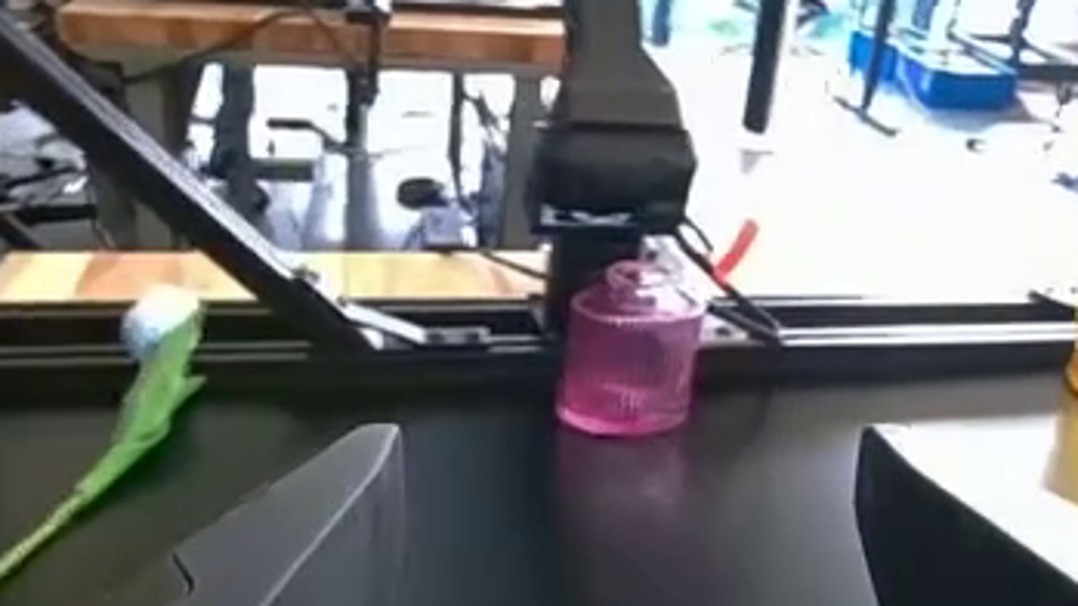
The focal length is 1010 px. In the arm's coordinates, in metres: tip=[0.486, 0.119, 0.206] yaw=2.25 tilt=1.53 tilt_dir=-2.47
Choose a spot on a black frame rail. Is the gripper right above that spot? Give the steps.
Black frame rail: pixel (350, 323)
Where the gripper would land: below the picture
Offset right in the picture ≈ -0.109 m
Offset up in the picture ≈ 0.385 m
Picture right, in the arm's axes = (cos(yaw), sin(yaw)) = (cos(2.25), sin(2.25)) = (-0.628, 0.778)
Picture up, in the arm's axes = (-sin(yaw), cos(yaw)) = (-0.778, -0.628)
Move = offset right * picture right + offset up * picture up = -0.109 * (-0.628, 0.778) + 0.385 * (-0.778, -0.628) = (-0.231, -0.327) m
New position = tip + move = (0.486, 0.119) + (-0.231, -0.327) = (0.255, -0.208) m
Length of the move = sqrt((-0.231)^2 + (-0.327)^2) = 0.400 m
Lined up (within 0.02 m)? 0.400 >= 0.02, so no
